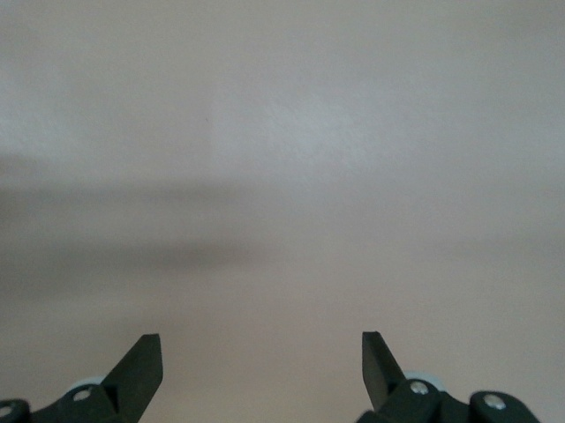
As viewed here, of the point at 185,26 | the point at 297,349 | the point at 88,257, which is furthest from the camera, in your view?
the point at 297,349

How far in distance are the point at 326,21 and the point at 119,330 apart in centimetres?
55.6

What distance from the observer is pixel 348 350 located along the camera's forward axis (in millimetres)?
561

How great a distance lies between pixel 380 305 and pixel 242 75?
1.357 ft

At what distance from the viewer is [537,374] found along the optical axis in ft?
1.942

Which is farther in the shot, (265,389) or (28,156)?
(265,389)

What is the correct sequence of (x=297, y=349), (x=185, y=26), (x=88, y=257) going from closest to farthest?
1. (x=185, y=26)
2. (x=88, y=257)
3. (x=297, y=349)

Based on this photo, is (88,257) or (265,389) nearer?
(88,257)

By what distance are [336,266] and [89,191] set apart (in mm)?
386

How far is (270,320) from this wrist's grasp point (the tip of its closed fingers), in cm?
39.7

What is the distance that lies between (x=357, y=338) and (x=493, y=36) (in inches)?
19.98

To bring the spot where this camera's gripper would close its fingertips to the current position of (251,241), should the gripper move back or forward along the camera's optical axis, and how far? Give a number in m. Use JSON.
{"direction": "forward", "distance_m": 0.358}

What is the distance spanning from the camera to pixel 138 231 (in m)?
0.508

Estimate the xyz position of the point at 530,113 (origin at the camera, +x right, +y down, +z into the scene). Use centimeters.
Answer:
(37.6, -15.3, 51.8)

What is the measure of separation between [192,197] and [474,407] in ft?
1.506

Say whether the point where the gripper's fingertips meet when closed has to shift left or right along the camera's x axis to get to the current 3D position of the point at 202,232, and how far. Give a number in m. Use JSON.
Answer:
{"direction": "left", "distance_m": 0.113}

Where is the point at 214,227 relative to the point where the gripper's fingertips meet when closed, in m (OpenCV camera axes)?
(-0.096, -0.037, 0.351)

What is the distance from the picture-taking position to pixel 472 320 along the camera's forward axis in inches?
22.35

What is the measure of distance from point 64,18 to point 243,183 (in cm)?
32.4

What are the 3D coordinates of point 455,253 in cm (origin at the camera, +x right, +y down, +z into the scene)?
(27.6, 6.5, 54.7)

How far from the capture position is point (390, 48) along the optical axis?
1.609 feet

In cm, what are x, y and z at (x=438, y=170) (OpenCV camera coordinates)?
(23.6, -6.5, 52.3)

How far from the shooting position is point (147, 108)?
48.0 cm

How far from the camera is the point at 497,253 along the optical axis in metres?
0.552

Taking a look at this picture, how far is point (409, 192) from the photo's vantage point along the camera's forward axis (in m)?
0.525

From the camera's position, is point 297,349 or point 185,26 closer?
point 185,26

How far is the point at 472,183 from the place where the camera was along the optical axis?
52.9cm
